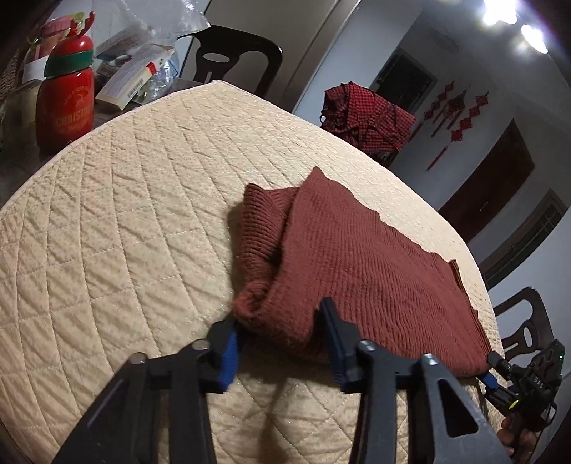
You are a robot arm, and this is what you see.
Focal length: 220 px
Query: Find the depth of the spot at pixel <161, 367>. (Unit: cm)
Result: The camera is separated from the spot at pixel <161, 367> by 6.6 cm.
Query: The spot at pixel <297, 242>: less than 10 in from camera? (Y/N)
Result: Y.
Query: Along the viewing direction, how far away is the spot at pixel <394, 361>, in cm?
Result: The spot at pixel <394, 361> is at a depth of 6.9 cm.
